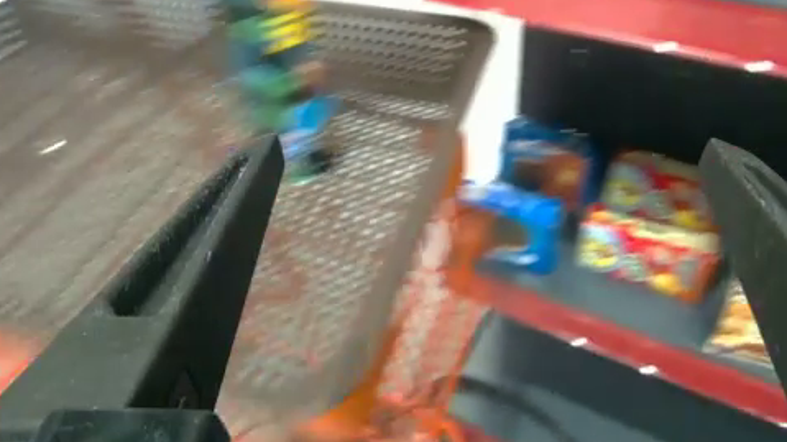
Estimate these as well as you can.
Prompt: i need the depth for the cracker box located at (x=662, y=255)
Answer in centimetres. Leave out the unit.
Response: 64.4

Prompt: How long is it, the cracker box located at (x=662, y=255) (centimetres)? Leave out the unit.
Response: 15.8

